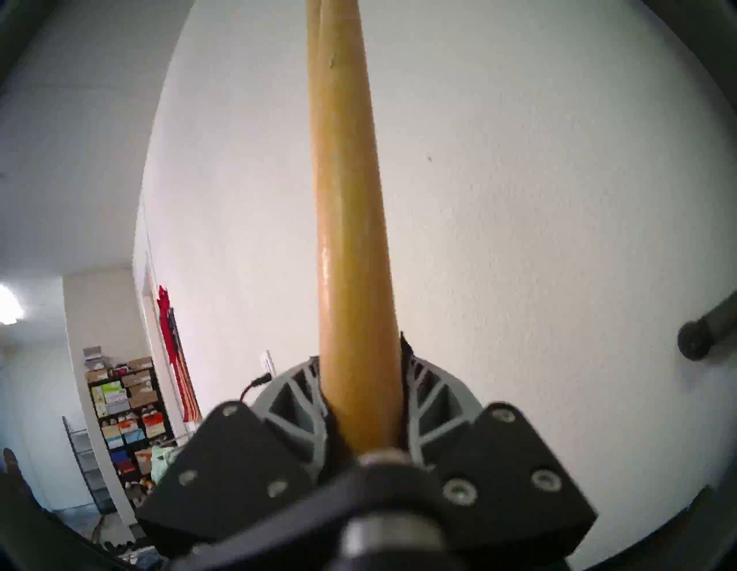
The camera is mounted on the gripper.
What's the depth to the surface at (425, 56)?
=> 38.7 cm
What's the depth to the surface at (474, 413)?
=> 7.9 cm
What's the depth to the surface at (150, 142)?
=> 176.9 cm
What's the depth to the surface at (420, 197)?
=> 42.8 cm
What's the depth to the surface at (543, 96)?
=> 29.4 cm
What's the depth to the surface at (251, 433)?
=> 6.8 cm
